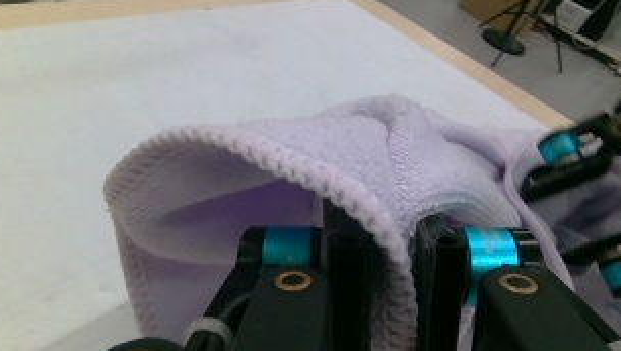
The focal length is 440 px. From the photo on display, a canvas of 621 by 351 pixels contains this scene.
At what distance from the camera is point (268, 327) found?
6.1 centimetres

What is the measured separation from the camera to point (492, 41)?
8.126 feet

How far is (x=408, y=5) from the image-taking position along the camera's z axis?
8.517 feet

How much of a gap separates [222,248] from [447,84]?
0.384 metres

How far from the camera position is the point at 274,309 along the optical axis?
6.4 cm

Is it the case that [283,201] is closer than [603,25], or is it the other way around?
[283,201]

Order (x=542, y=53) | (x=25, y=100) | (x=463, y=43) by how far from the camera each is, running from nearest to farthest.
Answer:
(x=25, y=100) → (x=463, y=43) → (x=542, y=53)

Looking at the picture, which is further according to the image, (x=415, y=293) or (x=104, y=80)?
(x=104, y=80)

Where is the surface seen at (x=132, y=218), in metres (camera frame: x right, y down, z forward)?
(-0.040, 0.010, 0.101)

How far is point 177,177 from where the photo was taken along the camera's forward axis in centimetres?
9.8

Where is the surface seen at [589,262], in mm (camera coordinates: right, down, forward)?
(119, 37, 179)

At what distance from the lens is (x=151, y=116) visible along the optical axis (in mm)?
284

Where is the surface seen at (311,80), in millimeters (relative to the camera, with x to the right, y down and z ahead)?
(1, -79, 371)

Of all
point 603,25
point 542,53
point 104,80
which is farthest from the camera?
point 603,25

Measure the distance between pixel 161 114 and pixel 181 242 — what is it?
7.97 inches

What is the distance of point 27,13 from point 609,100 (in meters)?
2.728

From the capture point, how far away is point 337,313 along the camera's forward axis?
7.9 centimetres

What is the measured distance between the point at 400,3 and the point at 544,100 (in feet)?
3.322

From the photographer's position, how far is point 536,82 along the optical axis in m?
2.231

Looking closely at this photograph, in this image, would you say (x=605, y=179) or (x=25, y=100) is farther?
(x=25, y=100)

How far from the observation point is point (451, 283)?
0.078 metres

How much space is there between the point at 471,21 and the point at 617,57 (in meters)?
1.052

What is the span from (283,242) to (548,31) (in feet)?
10.983
